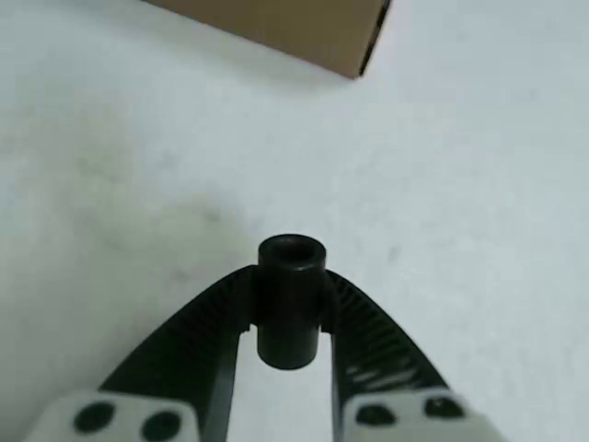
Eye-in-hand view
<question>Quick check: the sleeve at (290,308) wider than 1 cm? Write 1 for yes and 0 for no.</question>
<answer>1</answer>
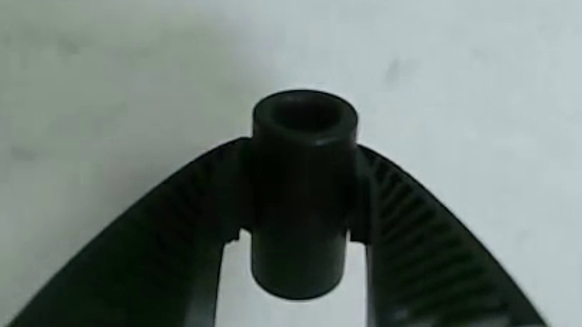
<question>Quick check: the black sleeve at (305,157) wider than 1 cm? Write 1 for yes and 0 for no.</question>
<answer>1</answer>
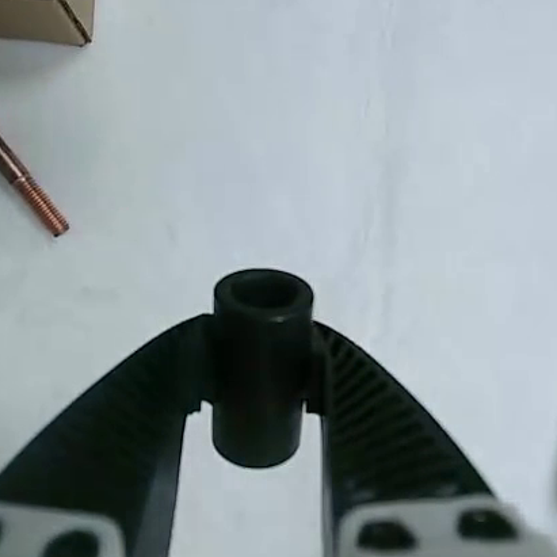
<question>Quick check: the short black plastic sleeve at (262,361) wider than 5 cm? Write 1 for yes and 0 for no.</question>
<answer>0</answer>
